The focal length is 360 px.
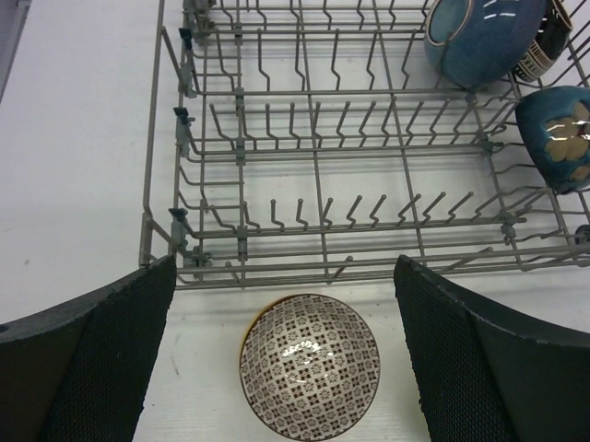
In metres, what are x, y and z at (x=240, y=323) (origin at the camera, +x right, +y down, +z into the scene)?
(-0.068, 0.111, 0.400)

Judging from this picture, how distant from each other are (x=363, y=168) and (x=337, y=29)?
200 millimetres

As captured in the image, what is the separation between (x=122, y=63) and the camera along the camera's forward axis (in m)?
0.50

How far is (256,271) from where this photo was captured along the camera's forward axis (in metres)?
0.39

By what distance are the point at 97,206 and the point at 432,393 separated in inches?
17.30

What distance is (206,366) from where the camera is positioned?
1.257ft

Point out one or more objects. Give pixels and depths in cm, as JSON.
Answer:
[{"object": "patterned bowl", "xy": [311, 373], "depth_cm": 34.0}]

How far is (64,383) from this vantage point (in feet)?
0.25

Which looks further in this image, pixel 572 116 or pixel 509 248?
pixel 509 248

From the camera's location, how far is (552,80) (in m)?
0.54

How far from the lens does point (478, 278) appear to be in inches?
17.06

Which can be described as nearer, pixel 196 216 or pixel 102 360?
pixel 102 360

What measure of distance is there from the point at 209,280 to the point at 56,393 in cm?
34.0

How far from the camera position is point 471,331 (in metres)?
0.09

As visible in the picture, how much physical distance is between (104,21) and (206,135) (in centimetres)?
25.8

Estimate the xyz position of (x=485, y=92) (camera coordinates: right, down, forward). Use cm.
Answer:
(25.7, -18.4, 49.7)

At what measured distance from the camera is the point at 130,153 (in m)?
0.46
